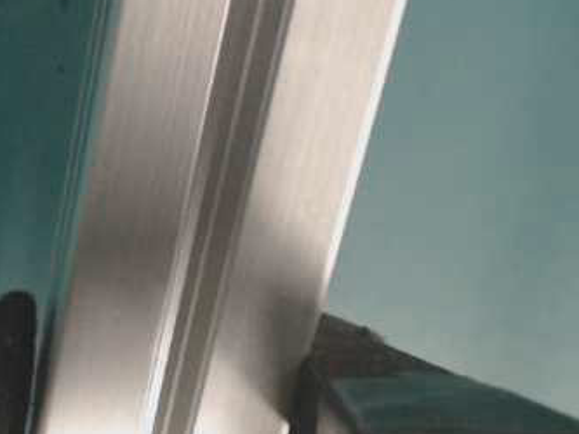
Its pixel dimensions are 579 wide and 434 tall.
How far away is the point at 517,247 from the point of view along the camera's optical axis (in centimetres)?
24.0

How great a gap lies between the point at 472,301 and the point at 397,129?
4.3cm

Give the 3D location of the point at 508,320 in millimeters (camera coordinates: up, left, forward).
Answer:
(-23, -47, 247)

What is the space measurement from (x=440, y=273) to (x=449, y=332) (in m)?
0.01

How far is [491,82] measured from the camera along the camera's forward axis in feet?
0.74

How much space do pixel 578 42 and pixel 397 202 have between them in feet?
0.15

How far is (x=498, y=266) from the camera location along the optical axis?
24.1cm

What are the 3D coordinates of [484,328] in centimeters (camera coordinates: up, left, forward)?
(-2.5, -4.2, 24.6)

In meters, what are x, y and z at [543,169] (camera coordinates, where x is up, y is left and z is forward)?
(0.010, -0.052, 0.235)

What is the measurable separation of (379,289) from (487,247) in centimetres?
2.4

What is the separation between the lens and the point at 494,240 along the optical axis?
23.9 centimetres

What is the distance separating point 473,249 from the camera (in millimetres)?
239

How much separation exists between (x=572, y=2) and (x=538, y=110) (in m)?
0.02

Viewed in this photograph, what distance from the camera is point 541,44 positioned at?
0.23 metres

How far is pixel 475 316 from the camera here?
24.5cm

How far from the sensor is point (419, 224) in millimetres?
236

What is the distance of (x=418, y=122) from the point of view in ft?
0.75
